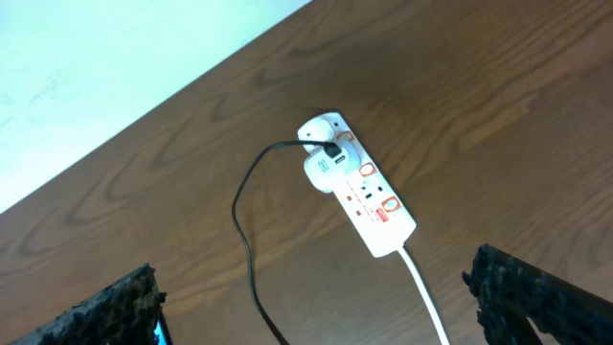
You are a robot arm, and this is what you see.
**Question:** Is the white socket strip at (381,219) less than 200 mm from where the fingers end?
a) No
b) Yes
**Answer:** a

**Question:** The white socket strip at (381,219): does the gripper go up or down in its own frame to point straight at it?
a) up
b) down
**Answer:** b

